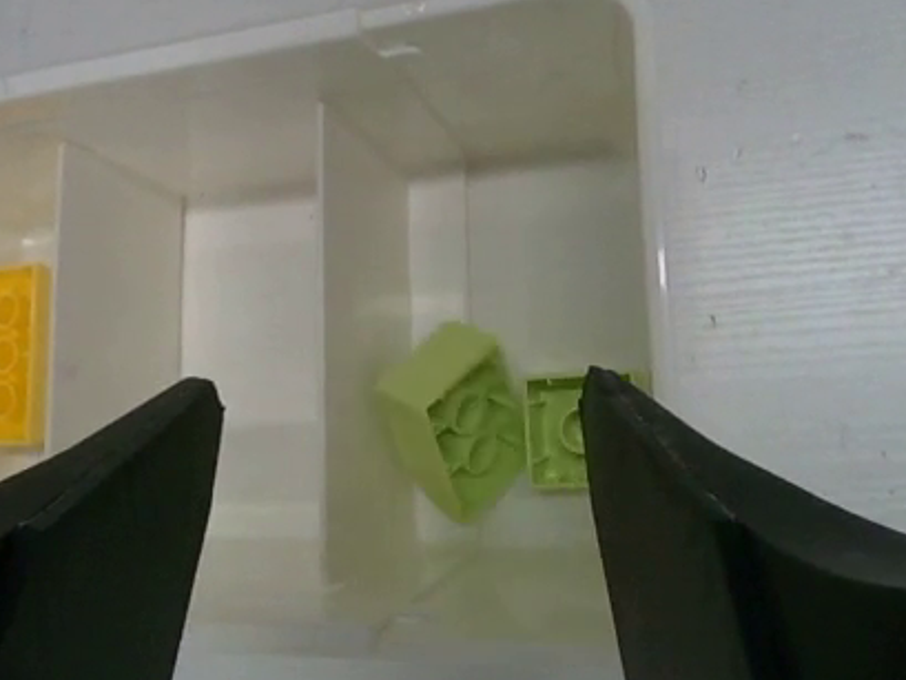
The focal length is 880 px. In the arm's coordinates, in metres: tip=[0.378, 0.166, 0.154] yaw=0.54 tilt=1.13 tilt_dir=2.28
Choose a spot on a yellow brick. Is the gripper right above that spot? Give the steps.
Yellow brick: at (9, 320)
Where the gripper would land: (539, 425)
Error right in the image ≈ -0.188 m
Error up in the image ≈ 0.043 m
Image right, in the arm's axes = (cos(yaw), sin(yaw)) = (cos(0.54), sin(0.54)) = (0.858, 0.514)
Image up, in the arm's axes = (-sin(yaw), cos(yaw)) = (-0.514, 0.858)
Move = error right × image right + error up × image up = -0.188 × (0.858, 0.514) + 0.043 × (-0.514, 0.858) = (-0.183, -0.060) m
Target = tip + move = (0.378, 0.166) + (-0.183, -0.060) = (0.195, 0.106) m
Length of the move = √((-0.183)² + (-0.060)²) = 0.193 m
Lined up (within 0.02 m)? 0.193 ≥ 0.02, so no
